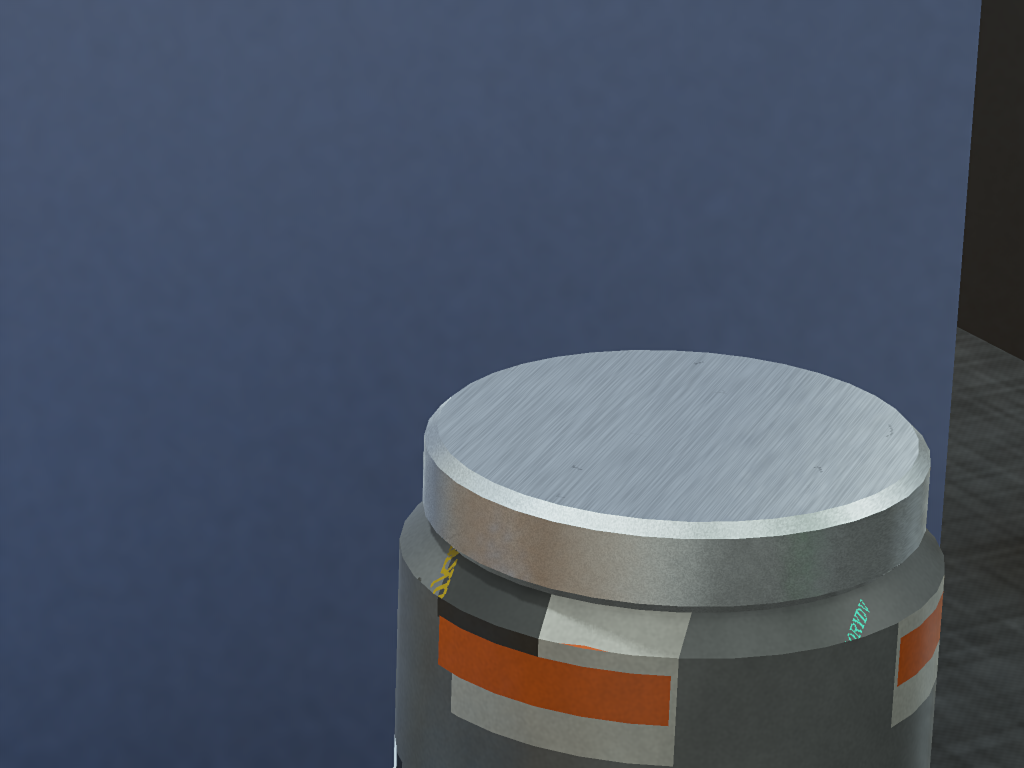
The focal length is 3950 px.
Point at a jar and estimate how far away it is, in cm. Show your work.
Location: (668, 572)
Edge pixels: (399, 559), (943, 559)
Apparent size = 943 - 399 = 544 px
Real size ≈ 8.7 cm
Distance from the camera = focal length × real size / apparent size = 3950 × 8.7 / 544 = 63.2 cm
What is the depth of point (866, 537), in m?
0.605
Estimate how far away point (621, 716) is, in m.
0.600
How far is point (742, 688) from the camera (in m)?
0.598
